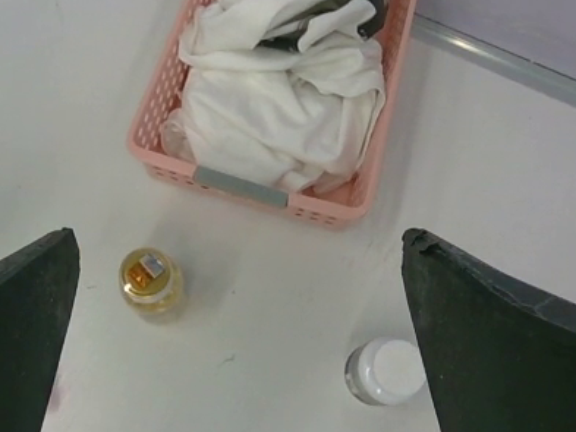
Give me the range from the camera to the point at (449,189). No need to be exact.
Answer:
57 cm.
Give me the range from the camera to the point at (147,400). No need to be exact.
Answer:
48 cm.
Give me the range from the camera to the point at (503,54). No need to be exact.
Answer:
63 cm.
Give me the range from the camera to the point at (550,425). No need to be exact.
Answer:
8 cm.
